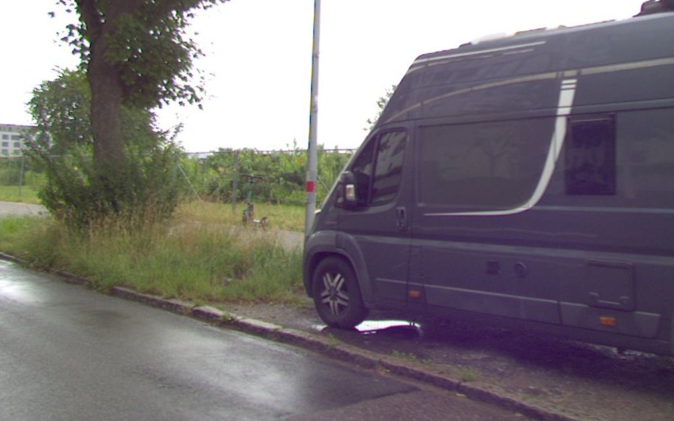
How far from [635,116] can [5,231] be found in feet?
48.7

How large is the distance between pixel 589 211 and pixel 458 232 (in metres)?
1.24

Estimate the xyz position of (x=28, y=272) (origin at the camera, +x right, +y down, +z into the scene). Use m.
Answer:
(-4.50, 0.86, 11.34)

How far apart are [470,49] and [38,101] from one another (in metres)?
71.8

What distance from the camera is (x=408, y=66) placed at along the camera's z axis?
20.8 feet

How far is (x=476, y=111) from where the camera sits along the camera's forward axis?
557 centimetres

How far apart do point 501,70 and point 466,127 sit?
0.55m

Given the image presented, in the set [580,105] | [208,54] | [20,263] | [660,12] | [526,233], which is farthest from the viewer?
[208,54]

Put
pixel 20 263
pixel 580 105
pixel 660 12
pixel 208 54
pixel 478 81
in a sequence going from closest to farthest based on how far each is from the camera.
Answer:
pixel 660 12, pixel 580 105, pixel 478 81, pixel 20 263, pixel 208 54

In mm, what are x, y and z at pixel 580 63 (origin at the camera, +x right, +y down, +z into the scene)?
(1788, -1048, 4882)

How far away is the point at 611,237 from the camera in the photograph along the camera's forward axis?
183 inches

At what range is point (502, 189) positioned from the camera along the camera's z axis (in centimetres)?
543

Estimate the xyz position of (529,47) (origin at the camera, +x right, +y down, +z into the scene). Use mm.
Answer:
(1484, -1229, 5182)

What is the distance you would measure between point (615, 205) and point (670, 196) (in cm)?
39

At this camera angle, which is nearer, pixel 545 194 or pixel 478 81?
pixel 545 194

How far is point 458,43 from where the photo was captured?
19.5ft

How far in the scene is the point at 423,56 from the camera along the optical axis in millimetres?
6157

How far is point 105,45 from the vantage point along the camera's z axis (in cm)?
1283

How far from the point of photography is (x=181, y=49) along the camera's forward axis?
1364 centimetres

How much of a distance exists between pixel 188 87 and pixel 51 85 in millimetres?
63378

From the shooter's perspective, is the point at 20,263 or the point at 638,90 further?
the point at 20,263

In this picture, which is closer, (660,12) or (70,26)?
(660,12)

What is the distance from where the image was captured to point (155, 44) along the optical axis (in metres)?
12.8
